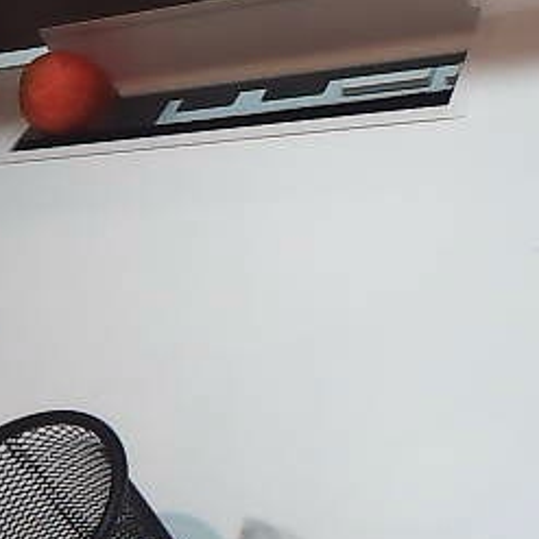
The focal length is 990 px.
Measured across, the orange-red ball comes to 7 cm.
